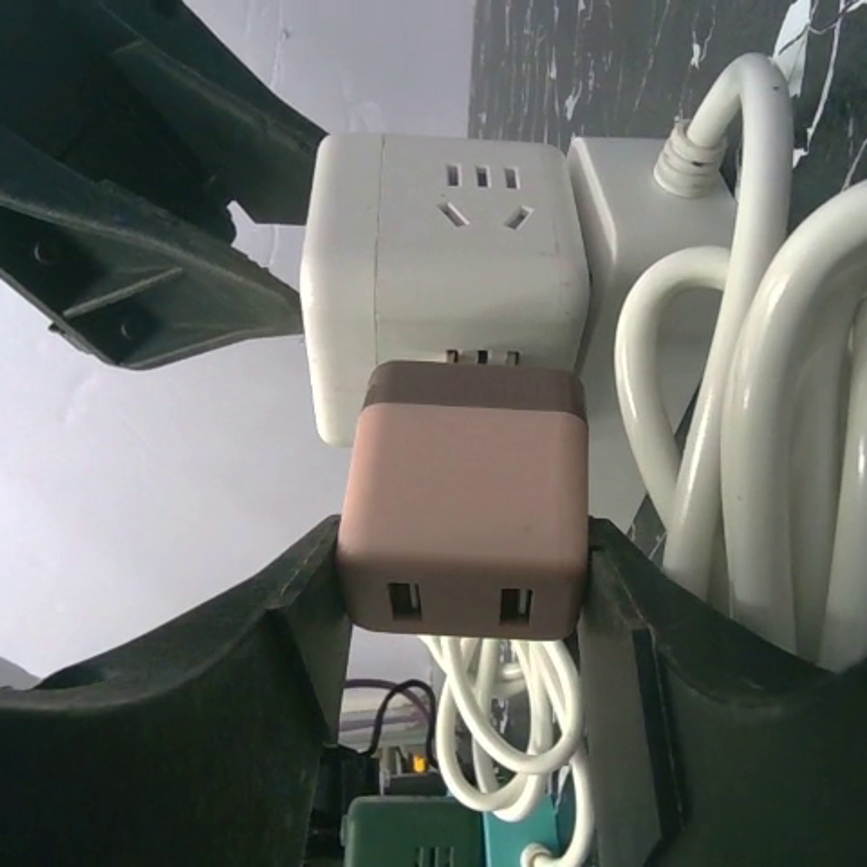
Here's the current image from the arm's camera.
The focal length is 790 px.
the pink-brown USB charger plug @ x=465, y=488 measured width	4 centimeters.
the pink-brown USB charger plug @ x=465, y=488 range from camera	13 centimeters.
